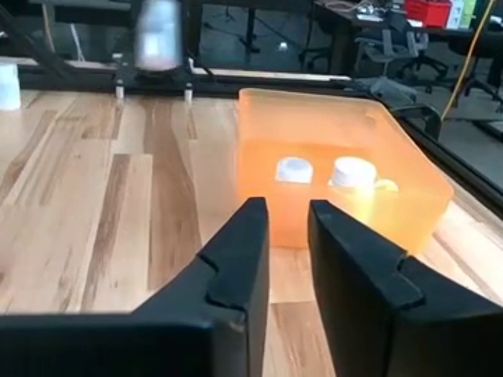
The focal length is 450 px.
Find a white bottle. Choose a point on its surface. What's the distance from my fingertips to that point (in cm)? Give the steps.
Where the fingertips would meet: at (294, 215), depth ≈ 10.9 cm
White bottle: at (2, 69), depth ≈ 59.0 cm
Forward = object depth - fingertip depth = 59.0 - 10.9 = 48.1 cm
Right of the fingertips ≈ -33.6 cm
Down from the fingertips ≈ -10.9 cm
Distance = sqrt(forward^2 + right^2 + down^2) = sqrt(48.1^2 + (-33.6)^2 + (-10.9)^2) = 59.7 cm
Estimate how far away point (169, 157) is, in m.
0.539
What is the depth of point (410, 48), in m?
2.687
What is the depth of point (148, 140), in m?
0.575
